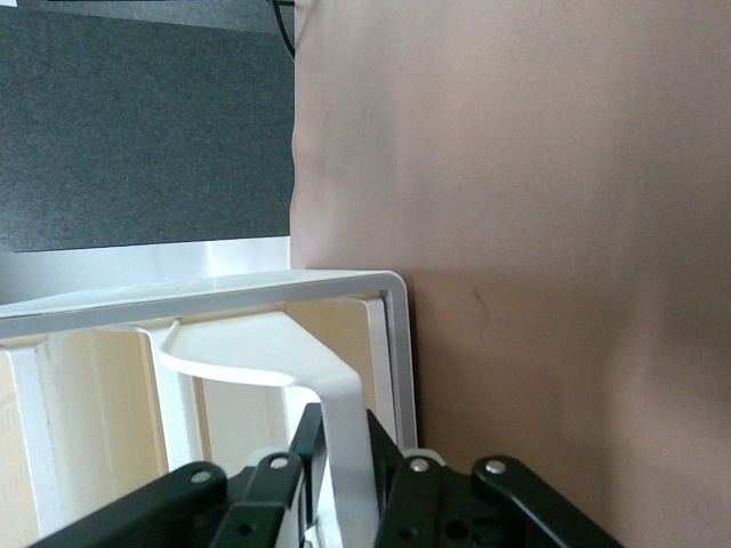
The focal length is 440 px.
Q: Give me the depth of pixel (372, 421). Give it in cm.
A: 14.8
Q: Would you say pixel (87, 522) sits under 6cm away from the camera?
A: No
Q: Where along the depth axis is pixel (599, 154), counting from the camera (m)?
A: 0.151
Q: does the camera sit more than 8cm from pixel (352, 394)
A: Yes
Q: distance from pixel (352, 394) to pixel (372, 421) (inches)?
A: 1.0
